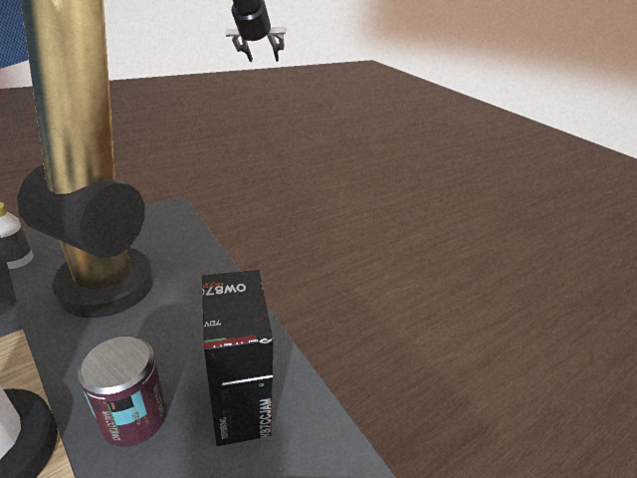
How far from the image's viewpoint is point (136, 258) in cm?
68.7

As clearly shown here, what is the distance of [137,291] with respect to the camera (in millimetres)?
639

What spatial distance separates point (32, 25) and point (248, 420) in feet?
1.634

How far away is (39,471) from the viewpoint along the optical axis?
436 mm

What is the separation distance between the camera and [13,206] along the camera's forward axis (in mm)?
2286

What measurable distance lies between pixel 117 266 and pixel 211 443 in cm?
30.4

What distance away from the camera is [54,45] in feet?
1.501

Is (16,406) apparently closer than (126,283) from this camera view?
Yes

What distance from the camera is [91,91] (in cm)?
49.6

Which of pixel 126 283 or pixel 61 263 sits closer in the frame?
pixel 126 283

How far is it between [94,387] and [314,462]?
25.3 cm

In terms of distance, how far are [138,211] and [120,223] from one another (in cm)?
3.4

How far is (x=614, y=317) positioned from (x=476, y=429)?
1.039 metres

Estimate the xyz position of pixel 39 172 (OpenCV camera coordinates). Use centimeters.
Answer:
(-38.0, -9.0, 56.0)

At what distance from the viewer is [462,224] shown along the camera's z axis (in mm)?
2505

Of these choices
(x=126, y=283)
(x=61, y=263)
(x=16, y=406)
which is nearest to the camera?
(x=16, y=406)

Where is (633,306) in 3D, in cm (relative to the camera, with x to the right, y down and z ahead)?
(154.5, 33.0, 201.6)

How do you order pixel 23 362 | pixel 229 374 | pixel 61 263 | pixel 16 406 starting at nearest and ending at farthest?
pixel 229 374, pixel 16 406, pixel 23 362, pixel 61 263

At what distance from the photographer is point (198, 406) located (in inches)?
20.43

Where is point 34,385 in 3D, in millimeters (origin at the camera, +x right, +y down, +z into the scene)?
(-362, 187, 523)

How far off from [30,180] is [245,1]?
0.464 metres

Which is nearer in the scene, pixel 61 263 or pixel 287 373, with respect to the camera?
pixel 287 373

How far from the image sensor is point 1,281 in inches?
22.62
